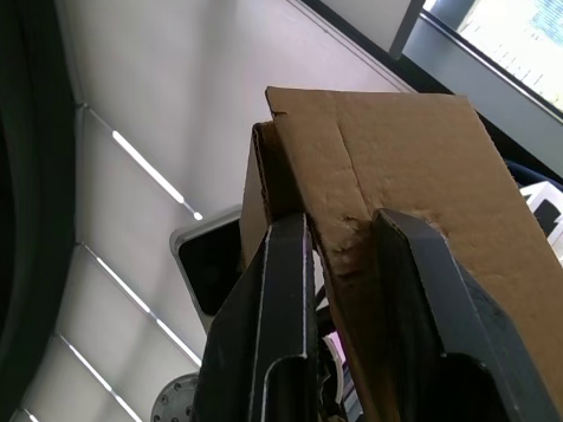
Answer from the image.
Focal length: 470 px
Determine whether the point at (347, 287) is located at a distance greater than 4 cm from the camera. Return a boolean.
true
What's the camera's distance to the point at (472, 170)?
approx. 12.5 cm
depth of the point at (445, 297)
approx. 6.7 cm
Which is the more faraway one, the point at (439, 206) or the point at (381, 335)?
the point at (439, 206)
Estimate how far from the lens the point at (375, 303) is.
approx. 9.4 cm
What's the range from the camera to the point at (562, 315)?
approx. 10.9 cm
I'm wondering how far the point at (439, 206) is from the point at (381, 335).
approx. 4.1 cm
